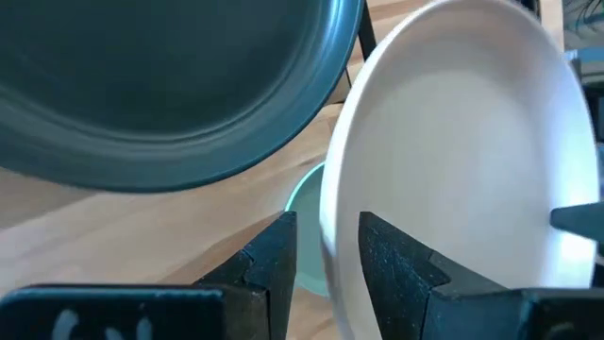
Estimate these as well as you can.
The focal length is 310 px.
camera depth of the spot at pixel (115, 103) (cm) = 12.9
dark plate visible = Yes
